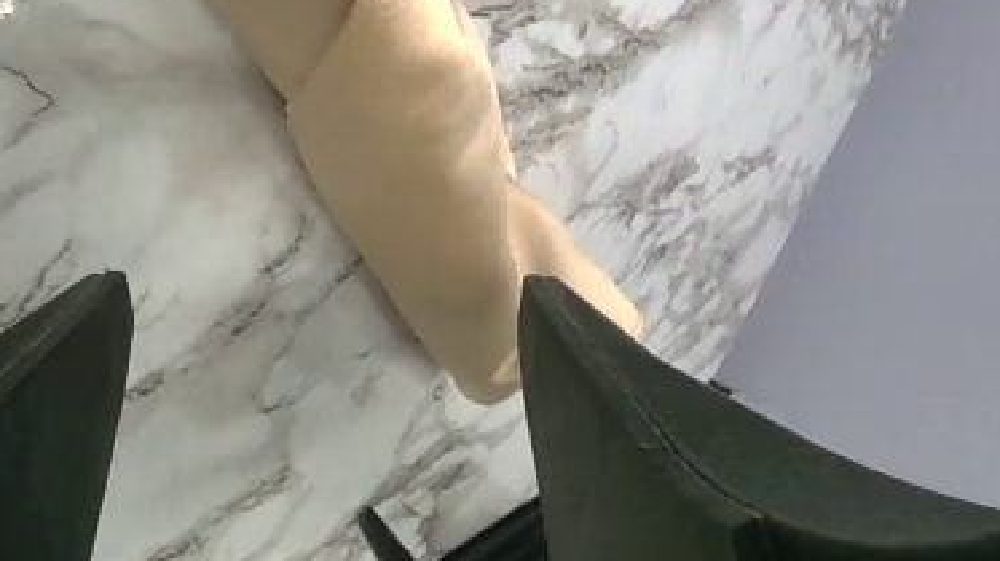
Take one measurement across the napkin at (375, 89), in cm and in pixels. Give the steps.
True size ≈ 4.7 cm
Edge pixels: (291, 131), (479, 39)
Size in pixels = √((479 − 291)² + (131 − 39)²) = 209 px
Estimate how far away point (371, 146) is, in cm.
23.8
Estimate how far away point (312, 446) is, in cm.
34.9
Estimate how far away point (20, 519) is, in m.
0.102
